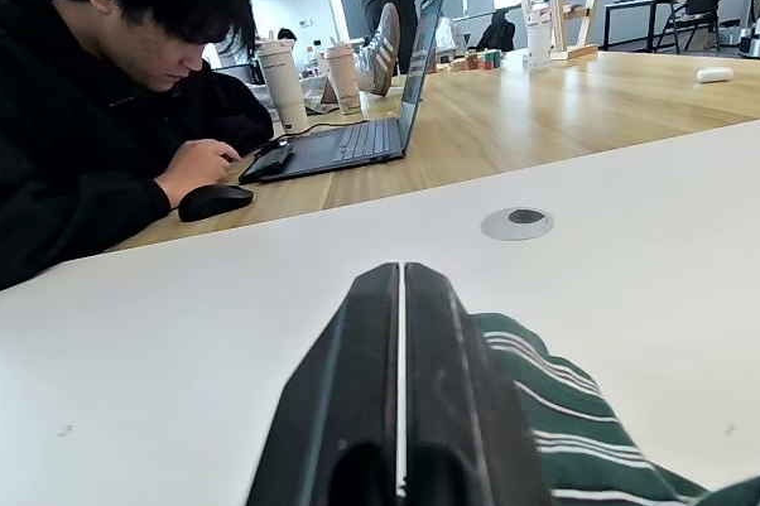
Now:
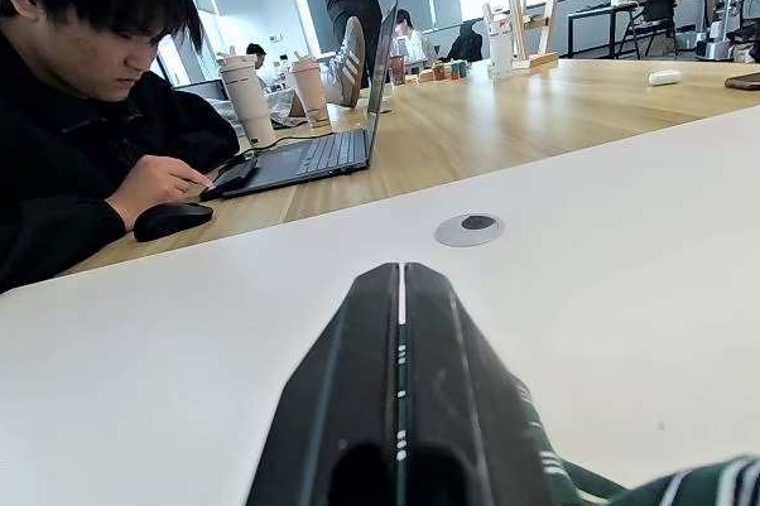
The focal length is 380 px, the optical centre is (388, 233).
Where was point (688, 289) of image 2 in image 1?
[749, 294]
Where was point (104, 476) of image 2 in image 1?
[169, 442]
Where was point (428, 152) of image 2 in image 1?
[466, 143]
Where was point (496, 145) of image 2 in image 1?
[536, 139]
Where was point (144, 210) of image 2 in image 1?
[188, 191]
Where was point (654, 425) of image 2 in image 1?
[718, 427]
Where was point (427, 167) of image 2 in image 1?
[465, 158]
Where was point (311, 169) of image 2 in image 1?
[347, 157]
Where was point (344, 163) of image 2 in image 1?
[380, 152]
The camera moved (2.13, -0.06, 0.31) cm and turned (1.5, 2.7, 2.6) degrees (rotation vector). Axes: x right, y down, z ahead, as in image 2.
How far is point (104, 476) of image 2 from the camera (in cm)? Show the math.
In image 1: (169, 442)
Lens distortion: small
With the camera's turn undone = (169, 442) rotated by (-1.5, -2.7, -2.6) degrees = (151, 472)
Parallax in x = 151 - 104 = 47 px
Pixels from centre = 151 - 388 = -237 px
Depth = (focal length · move right - pixels from centre · move ahead) / parallax = (380 · 2.13 - (-237) · 0.31) / 47 = (809.4 - (-73.47)) / 47 = 882.87 / 47 = 18.8 cm
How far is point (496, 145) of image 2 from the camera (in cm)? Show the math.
In image 1: (536, 139)
Lens distortion: small
With the camera's turn undone = (536, 139) rotated by (-1.5, -2.7, -2.6) degrees = (511, 145)
Parallax in x = 511 - 496 = 15 px
Pixels from centre = 511 - 388 = 123 px
Depth = (focal length · move right - pixels from centre · move ahead) / parallax = (380 · 2.13 - 123 · 0.31) / 15 = (809.4 - 38.13) / 15 = 771.27 / 15 = 51.4 cm
